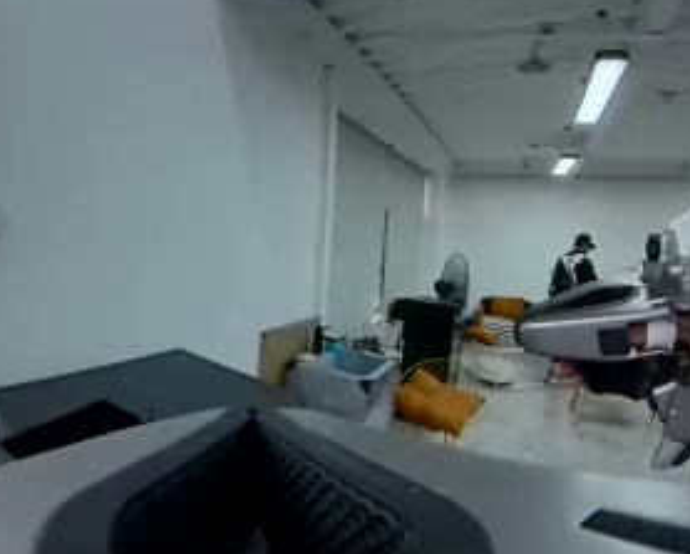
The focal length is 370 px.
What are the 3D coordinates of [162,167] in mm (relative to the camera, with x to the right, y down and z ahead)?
(-655, -394, 1210)

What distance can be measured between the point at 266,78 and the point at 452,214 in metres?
5.15

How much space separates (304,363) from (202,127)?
1.37 m

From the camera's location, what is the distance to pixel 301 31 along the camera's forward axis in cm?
182.8

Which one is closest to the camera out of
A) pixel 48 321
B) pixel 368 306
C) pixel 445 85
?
pixel 48 321

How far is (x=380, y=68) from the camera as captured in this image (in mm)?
2745

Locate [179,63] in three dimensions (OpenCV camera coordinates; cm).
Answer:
(-60.7, -81.8, 118.9)

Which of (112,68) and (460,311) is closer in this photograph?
(112,68)

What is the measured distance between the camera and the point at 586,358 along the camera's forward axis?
23.8 centimetres

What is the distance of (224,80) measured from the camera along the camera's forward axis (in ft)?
4.67

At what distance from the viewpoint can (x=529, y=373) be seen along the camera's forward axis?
454.7cm

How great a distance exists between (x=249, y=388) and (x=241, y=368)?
94.7 centimetres

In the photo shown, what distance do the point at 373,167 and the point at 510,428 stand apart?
8.610 feet

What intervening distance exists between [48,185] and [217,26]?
40.04 inches

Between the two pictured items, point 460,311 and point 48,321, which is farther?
point 460,311

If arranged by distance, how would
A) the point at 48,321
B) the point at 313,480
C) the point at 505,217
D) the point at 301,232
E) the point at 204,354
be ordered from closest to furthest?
1. the point at 313,480
2. the point at 48,321
3. the point at 204,354
4. the point at 301,232
5. the point at 505,217

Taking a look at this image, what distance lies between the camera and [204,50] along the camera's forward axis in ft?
4.22

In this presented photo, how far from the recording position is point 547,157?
16.260ft

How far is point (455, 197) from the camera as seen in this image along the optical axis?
20.674 ft

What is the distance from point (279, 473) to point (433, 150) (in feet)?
17.59

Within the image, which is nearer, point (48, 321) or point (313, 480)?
point (313, 480)

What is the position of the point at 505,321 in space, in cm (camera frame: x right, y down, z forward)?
(250.8, 72.1, 591.6)

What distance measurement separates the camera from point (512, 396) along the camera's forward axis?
3868 mm
